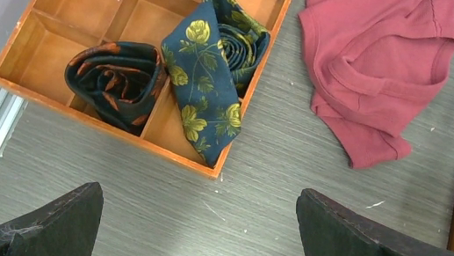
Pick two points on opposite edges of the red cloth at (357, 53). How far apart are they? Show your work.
True size ≈ 18.4 cm
Edge pixels: (304, 43), (447, 70)
Apparent size = √((447 − 304)² + (70 − 43)²) = 146 px
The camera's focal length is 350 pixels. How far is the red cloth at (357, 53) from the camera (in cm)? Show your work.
Depth = focal length × true size / apparent size = 350 × 18.4 / 146 = 44.1 cm
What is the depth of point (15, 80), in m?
0.387
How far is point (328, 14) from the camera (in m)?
0.413
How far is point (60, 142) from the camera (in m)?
0.396
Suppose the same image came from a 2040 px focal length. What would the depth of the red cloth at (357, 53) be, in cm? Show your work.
Depth = focal length × true size / apparent size = 2040 × 18.4 / 146 = 257.1 cm
